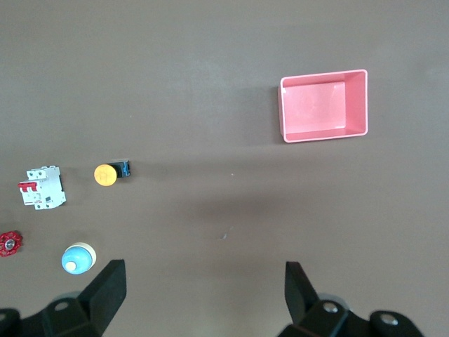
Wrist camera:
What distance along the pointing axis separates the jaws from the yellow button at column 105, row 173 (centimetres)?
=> Close to 31.7 cm.
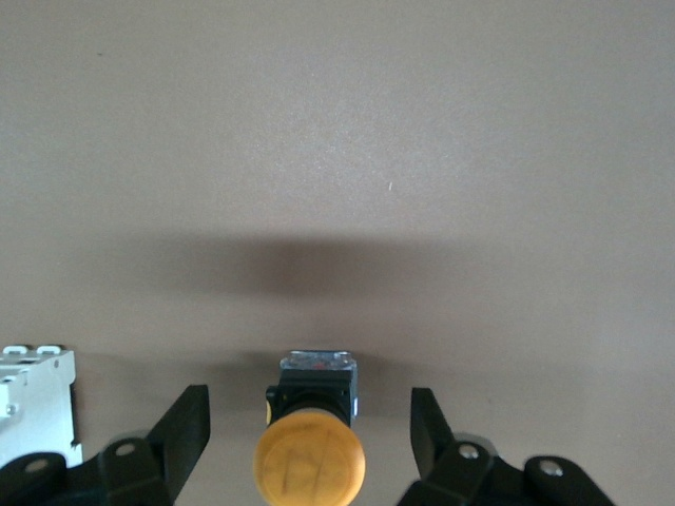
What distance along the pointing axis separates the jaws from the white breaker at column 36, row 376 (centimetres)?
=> Close to 2.5 cm.
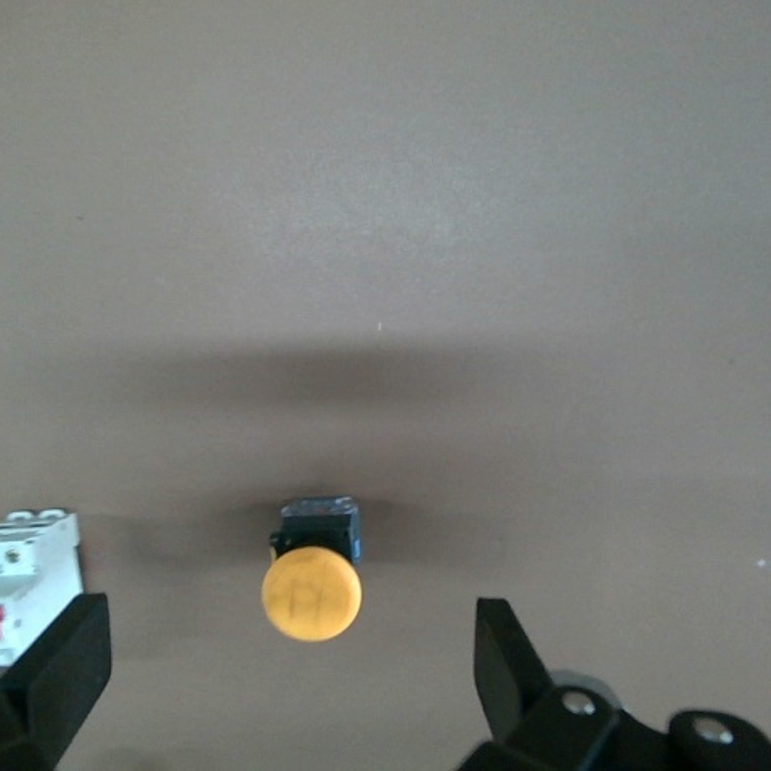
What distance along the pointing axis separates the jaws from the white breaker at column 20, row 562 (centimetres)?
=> Close to 11.8 cm.
